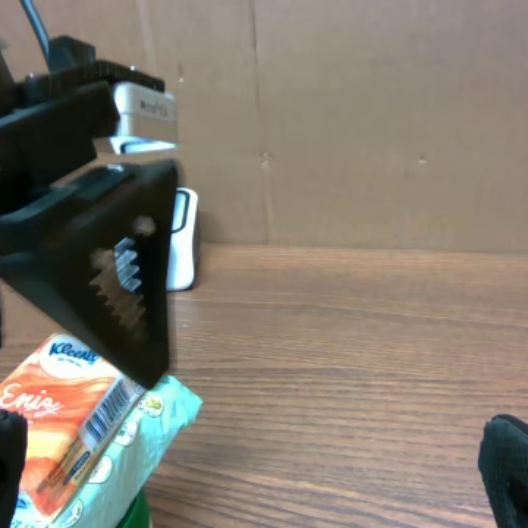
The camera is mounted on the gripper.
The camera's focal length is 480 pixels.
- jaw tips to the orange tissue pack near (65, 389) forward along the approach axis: 86 millimeters
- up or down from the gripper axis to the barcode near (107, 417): down
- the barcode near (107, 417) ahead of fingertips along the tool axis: 79 millimeters
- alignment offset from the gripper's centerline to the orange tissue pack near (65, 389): left by 80 millimeters, down by 60 millimeters
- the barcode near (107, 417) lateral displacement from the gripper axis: left by 61 millimeters
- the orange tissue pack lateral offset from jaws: left by 80 millimeters
